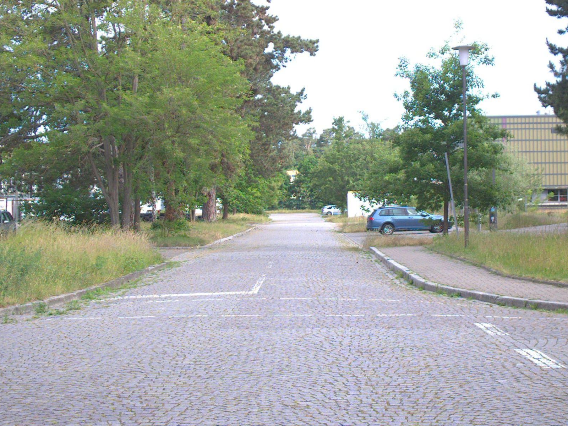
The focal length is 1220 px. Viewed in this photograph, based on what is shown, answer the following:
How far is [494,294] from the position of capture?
20211 mm

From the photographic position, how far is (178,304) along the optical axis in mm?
18344

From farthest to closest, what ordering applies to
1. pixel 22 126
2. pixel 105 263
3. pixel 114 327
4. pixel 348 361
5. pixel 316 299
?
pixel 22 126 → pixel 105 263 → pixel 316 299 → pixel 114 327 → pixel 348 361

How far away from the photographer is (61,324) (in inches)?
613

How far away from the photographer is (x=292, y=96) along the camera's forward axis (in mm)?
78818

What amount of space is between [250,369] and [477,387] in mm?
2131

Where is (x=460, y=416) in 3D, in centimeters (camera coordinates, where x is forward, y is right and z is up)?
(844, 123, -140)

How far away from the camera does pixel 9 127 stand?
59.3 meters

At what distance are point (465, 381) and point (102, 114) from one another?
3725 cm

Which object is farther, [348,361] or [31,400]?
[348,361]

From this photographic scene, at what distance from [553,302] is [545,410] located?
34.4ft

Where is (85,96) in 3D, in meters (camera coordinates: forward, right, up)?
(47.53, -7.75, 4.55)

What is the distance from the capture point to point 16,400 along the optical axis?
369 inches

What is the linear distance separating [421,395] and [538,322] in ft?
21.4

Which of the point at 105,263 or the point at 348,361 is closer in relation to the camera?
the point at 348,361

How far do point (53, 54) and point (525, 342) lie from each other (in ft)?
140

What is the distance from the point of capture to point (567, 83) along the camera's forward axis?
3240cm

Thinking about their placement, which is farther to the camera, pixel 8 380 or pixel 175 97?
pixel 175 97

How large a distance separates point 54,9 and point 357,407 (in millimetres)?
40901

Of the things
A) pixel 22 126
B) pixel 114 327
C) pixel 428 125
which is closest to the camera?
pixel 114 327

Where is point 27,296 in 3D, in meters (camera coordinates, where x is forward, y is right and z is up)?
(18.10, -3.82, -1.24)

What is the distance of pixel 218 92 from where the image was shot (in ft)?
151

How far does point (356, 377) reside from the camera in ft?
34.2
